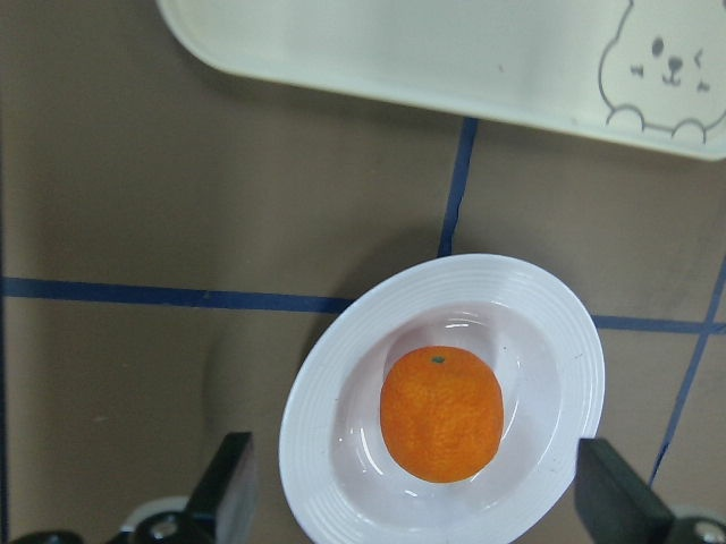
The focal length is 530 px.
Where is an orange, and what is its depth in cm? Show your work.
Pixel: (442, 407)
Endpoints: (441, 346), (441, 482)
Apparent span = 482 - 346 = 136 px
Physical span ≈ 7.6 cm
Depth = focal length * physical span / apparent span = 530 * 7.6 / 136 = 29.6 cm
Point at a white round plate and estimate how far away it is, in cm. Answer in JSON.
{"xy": [495, 306], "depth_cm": 32.4}
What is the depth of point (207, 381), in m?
0.307
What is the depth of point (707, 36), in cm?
34.1
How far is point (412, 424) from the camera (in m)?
0.282
